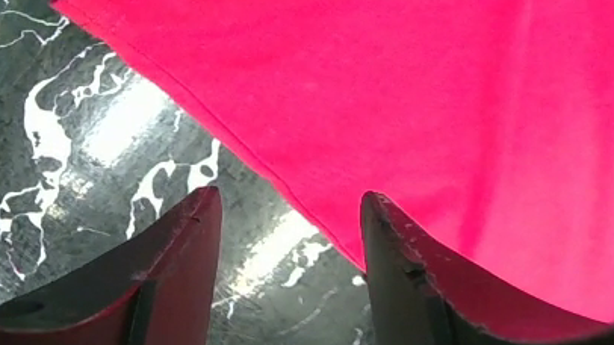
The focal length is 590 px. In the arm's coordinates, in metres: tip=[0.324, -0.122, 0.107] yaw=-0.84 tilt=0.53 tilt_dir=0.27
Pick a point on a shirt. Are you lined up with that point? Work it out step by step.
Shirt: pixel (492, 23)
Where the gripper would land: (233, 94)
Gap right in the picture ≈ 0.109 m
Gap up in the picture ≈ 0.024 m
Picture right, in the arm's axes = (cos(yaw), sin(yaw)) = (cos(-0.84), sin(-0.84)) = (0.667, -0.745)
Picture up, in the arm's axes = (-sin(yaw), cos(yaw)) = (0.745, 0.667)
Move = gap right × picture right + gap up × picture up = 0.109 × (0.667, -0.745) + 0.024 × (0.745, 0.667) = (0.091, -0.065) m
New position = tip + move = (0.324, -0.122) + (0.091, -0.065) = (0.415, -0.187) m
Distance to move = √(0.091² + (-0.065)²) = 0.112 m
Lined up (within 0.02 m)? 0.112 ≥ 0.02, so no
